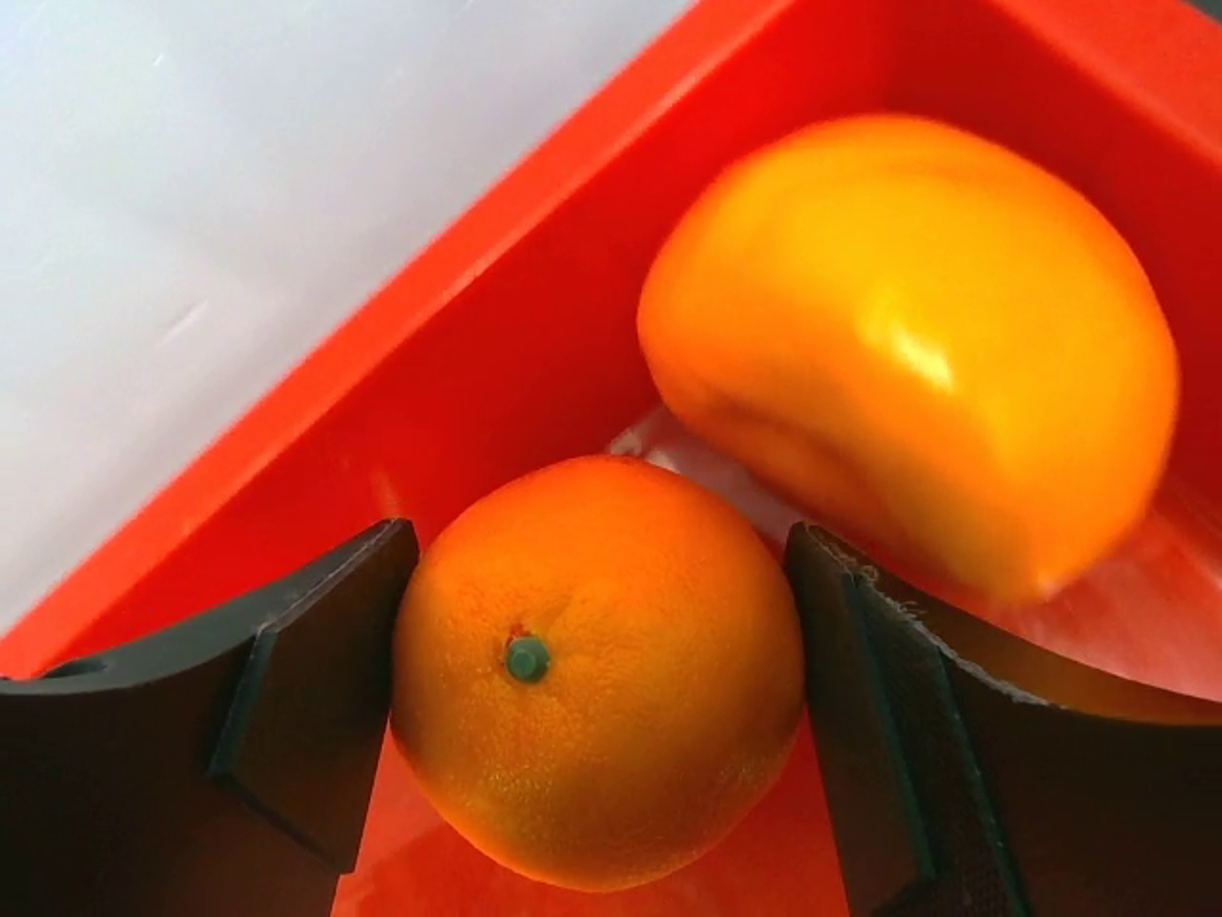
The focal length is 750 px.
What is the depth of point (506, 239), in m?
0.127
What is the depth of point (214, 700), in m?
0.069
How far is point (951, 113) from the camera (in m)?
0.128
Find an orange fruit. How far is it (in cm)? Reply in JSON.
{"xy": [596, 711], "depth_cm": 9.7}
